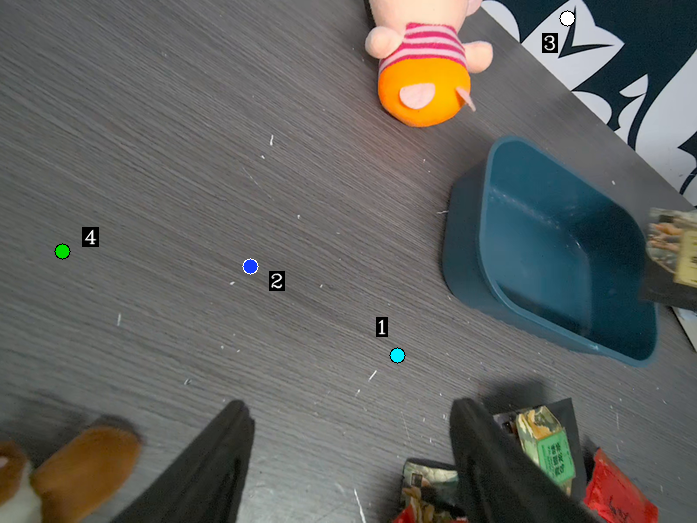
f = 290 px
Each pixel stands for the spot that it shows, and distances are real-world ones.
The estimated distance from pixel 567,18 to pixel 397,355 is 52.0cm.
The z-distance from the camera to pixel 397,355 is 25.6cm.
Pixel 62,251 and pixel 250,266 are 11.3cm apart.
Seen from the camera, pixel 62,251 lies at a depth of 17.9cm.
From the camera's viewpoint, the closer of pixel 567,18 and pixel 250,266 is pixel 250,266.
